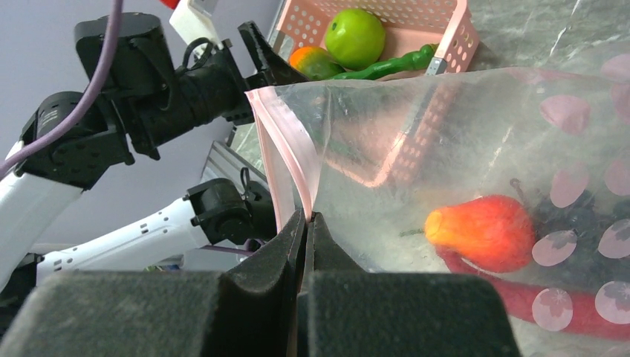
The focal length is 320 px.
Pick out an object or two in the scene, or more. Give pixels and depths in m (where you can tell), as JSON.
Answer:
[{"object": "red chili", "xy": [521, 300]}, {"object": "zipper", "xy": [276, 140], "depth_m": 0.142}]

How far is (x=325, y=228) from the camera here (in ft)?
0.385

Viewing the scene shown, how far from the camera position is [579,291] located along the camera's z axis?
263 millimetres

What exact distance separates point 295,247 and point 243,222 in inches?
14.97

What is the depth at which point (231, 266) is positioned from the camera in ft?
2.063

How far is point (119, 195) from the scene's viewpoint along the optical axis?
2.216 ft

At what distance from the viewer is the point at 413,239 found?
0.859ft

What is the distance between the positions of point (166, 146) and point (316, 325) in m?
0.746

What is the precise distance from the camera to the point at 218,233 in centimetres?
45.1

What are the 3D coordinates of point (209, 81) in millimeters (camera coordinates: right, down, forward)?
(-113, -97, 328)

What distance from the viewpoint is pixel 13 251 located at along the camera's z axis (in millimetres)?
321

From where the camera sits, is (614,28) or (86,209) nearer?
(614,28)

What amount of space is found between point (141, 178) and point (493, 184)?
0.678m

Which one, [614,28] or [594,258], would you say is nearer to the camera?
[594,258]

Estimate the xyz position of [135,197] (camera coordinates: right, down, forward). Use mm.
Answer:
(-404, 44, 698)

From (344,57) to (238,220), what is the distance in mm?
266

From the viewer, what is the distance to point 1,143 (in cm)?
52.2

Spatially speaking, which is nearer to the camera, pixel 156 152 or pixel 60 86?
pixel 156 152
